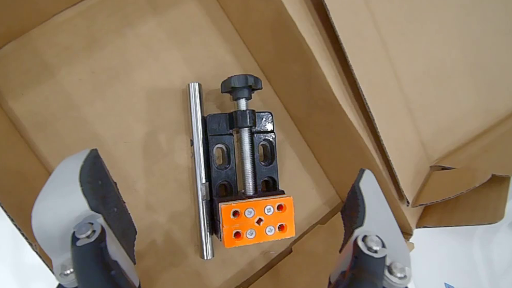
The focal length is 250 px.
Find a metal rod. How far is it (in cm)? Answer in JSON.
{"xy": [194, 87], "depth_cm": 20.8}
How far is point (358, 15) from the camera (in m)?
0.192
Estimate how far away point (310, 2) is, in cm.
17.2
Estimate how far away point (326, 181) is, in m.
0.248
